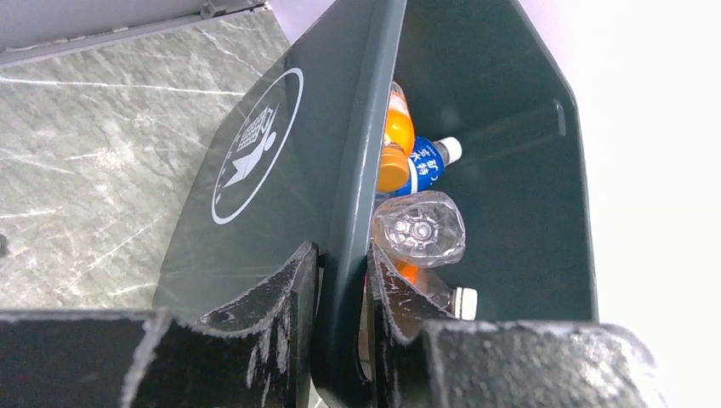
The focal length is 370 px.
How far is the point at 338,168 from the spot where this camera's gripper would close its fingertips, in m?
0.037

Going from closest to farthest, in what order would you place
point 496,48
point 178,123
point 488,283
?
1. point 496,48
2. point 488,283
3. point 178,123

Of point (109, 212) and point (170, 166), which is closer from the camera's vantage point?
point (109, 212)

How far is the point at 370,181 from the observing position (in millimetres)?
146

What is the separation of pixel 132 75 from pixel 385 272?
0.433 meters

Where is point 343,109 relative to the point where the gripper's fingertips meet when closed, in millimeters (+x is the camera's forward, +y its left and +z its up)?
(33, 2, 66)

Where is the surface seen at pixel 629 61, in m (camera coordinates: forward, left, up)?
(0.373, -0.278, 0.149)

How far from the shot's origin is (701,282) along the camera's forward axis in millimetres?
442

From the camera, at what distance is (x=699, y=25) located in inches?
13.12

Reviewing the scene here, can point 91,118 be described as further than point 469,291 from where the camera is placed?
Yes

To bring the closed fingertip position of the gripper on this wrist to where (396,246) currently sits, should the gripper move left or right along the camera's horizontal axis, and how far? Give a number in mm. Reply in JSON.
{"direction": "right", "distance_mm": 31}

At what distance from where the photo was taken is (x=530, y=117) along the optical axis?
15.39 inches

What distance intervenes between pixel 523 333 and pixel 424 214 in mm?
222

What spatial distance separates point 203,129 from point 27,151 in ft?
0.562

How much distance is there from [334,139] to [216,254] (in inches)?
5.81

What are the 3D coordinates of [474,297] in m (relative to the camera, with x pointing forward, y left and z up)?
(0.353, -0.111, -0.087)

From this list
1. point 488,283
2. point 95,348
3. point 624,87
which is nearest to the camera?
point 95,348

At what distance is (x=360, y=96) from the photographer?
0.164m

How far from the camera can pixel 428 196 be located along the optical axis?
0.262 meters

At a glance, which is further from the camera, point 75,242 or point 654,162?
point 654,162

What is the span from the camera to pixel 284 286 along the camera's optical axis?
0.312 feet

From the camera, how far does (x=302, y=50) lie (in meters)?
0.268

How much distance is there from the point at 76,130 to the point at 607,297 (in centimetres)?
68.7

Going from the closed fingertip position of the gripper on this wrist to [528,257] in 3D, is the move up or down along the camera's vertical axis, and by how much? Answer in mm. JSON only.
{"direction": "down", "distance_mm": 31}

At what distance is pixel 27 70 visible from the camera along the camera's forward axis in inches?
13.63

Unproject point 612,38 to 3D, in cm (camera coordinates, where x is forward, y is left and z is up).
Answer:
(37.1, -25.9, 17.2)

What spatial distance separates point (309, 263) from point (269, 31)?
1.779ft
